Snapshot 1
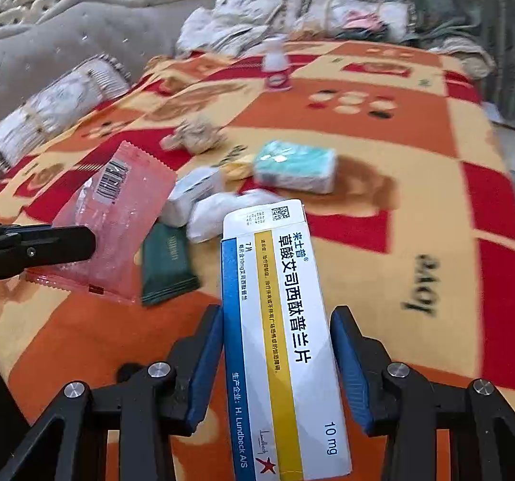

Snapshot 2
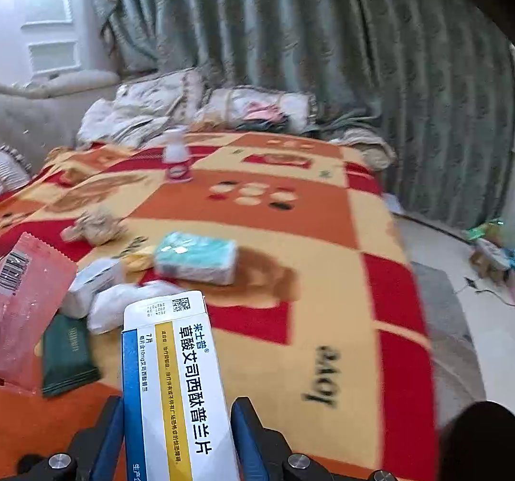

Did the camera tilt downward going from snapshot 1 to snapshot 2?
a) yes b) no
b

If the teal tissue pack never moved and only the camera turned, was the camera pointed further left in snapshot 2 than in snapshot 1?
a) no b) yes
a

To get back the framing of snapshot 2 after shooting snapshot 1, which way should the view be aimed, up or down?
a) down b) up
b

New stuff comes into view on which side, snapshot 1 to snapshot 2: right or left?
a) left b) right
b

